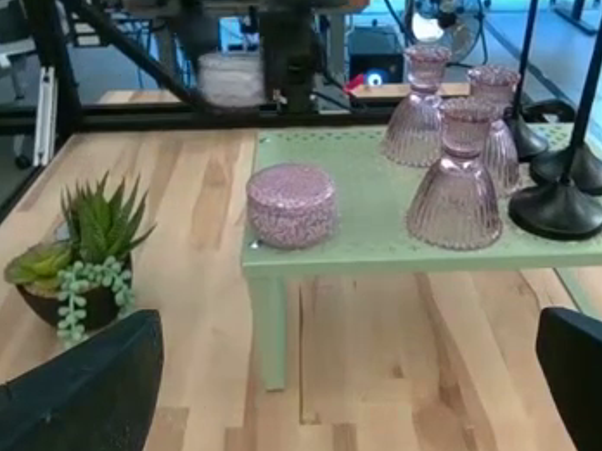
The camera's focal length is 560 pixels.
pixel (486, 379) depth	18.3 in
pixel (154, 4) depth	19.1 in
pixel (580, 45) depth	148.3 in
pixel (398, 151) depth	19.9 in
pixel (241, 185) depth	29.6 in
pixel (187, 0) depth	18.7 in
